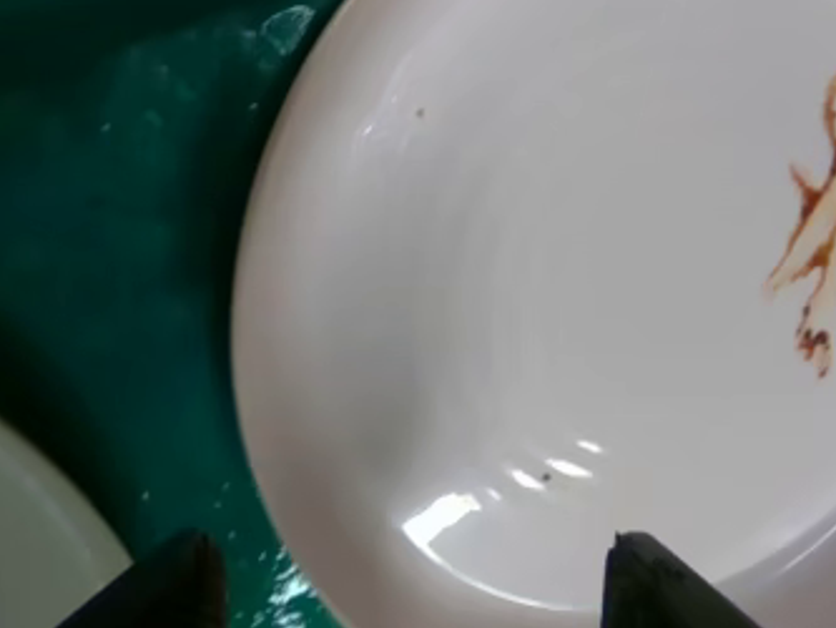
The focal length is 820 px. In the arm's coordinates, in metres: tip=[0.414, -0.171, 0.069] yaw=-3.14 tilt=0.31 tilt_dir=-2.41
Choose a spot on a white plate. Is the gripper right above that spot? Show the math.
White plate: at (676, 252)
Going straight down, the gripper lands at: (329, 375)
Error right in the image ≈ 0.074 m
Error up in the image ≈ 0.021 m
Image right, in the arm's axes = (cos(yaw), sin(yaw)) = (cos(-3.14), sin(-3.14)) = (-1.000, -0.002)
Image up, in the arm's axes = (-sin(yaw), cos(yaw)) = (0.002, -1.000)
Move = error right · image right + error up · image up = 0.074 · (-1.000, -0.002) + 0.021 · (0.002, -1.000) = (-0.074, -0.021) m
New position = tip + move = (0.414, -0.171) + (-0.074, -0.021) = (0.340, -0.192) m
Length of the move = √((-0.074)² + (-0.021)²) = 0.077 m
Lined up (within 0.02 m)? 0.077 ≥ 0.02, so no
